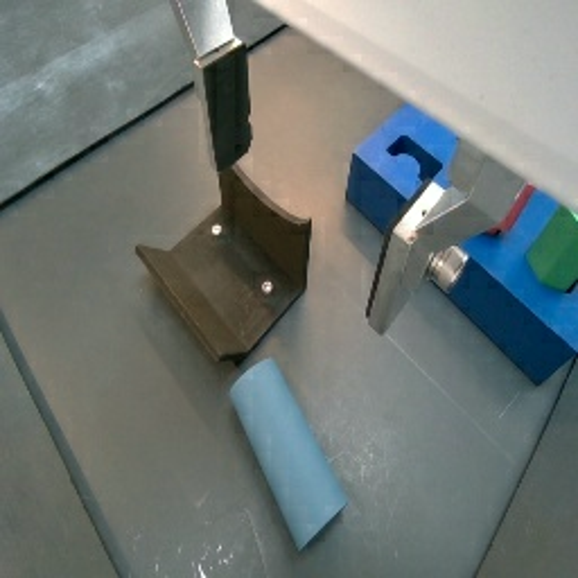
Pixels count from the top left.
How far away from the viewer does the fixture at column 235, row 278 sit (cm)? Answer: 34.1 centimeters
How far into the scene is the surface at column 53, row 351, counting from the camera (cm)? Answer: 31.4 centimeters
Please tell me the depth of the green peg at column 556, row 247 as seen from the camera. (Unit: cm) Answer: 27.1 centimeters
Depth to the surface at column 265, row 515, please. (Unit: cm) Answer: 25.9 centimeters
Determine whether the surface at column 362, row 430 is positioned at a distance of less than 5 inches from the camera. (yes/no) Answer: no
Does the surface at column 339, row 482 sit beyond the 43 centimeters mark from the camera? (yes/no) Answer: no
